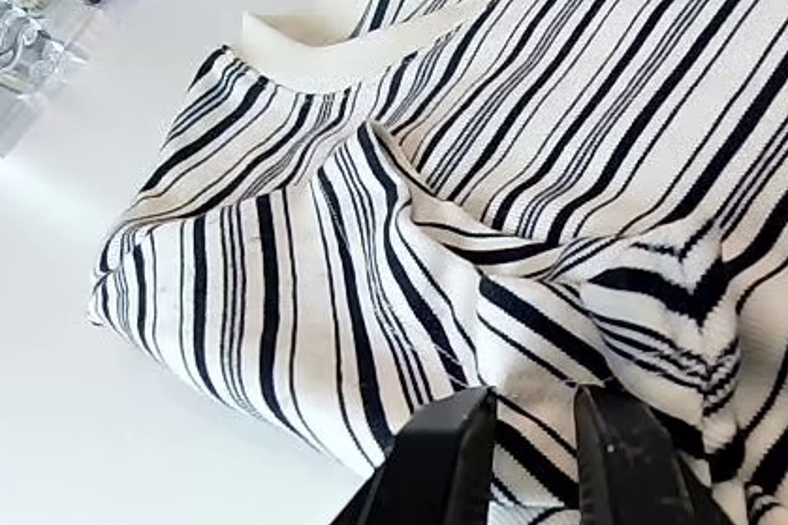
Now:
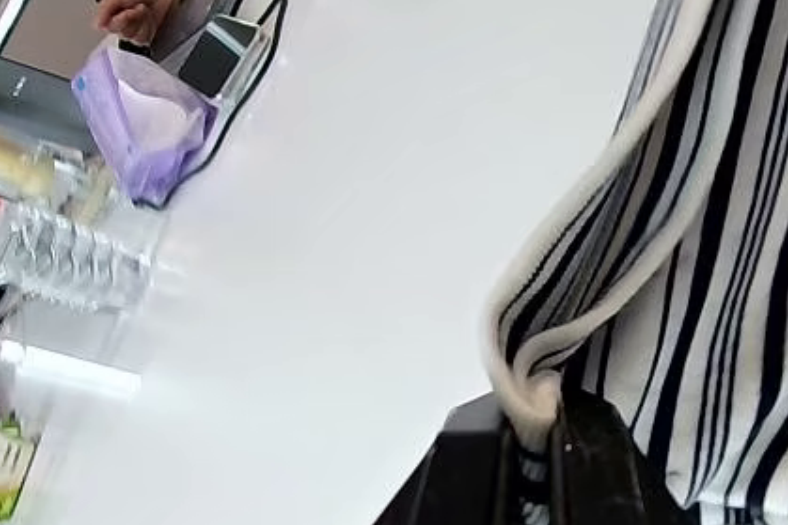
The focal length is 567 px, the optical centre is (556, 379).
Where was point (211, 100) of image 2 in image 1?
out of view
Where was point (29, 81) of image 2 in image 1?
out of view
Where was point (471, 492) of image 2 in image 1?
on the gripper
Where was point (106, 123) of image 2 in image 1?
out of view
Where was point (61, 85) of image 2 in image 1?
out of view
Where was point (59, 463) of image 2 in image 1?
out of view
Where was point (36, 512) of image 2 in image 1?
out of view
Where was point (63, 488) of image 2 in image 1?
out of view
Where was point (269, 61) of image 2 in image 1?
out of view
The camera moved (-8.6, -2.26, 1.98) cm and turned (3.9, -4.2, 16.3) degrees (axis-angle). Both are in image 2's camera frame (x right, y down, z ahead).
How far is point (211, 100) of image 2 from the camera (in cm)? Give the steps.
Match in image 1: out of view, so can't triangulate
Estimated depth ≈ 55.0 cm
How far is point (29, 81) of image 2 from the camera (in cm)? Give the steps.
Match in image 1: out of view, so can't triangulate
Estimated depth ≈ 57.9 cm
